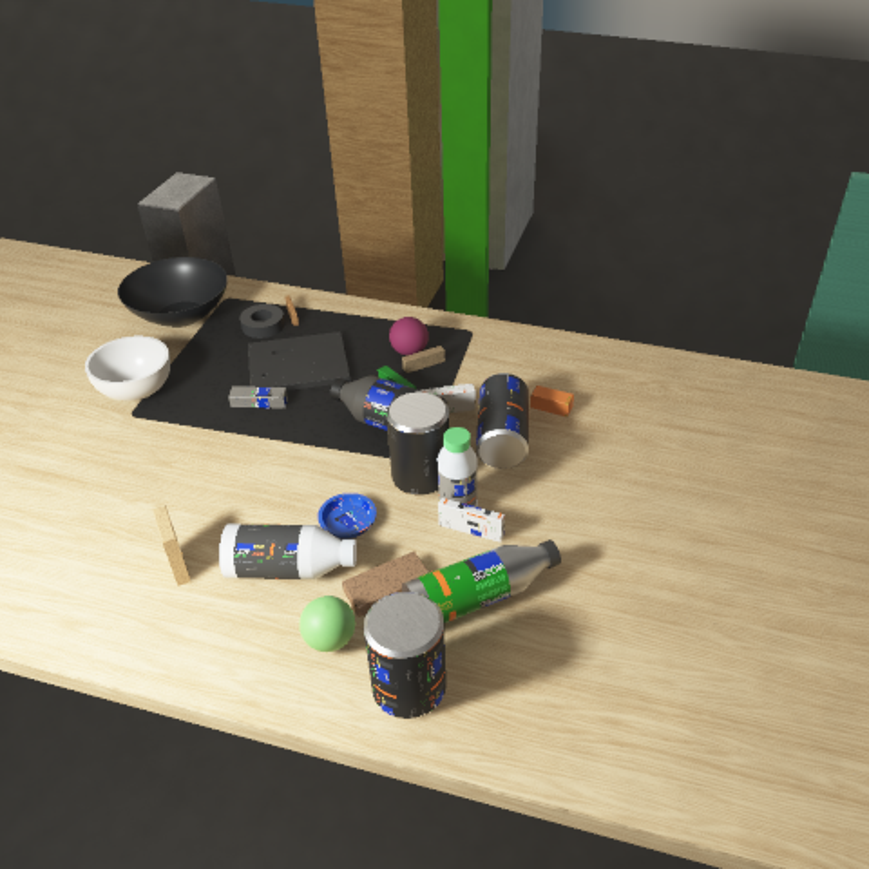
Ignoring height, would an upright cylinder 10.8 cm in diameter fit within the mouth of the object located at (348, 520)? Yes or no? no
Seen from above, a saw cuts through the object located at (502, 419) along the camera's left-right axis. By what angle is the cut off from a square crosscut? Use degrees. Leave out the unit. 6
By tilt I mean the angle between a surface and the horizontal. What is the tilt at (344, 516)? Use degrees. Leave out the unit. 1
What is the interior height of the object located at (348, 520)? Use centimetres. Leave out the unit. 1.1
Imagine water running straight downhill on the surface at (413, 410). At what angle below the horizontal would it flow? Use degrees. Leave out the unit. 0
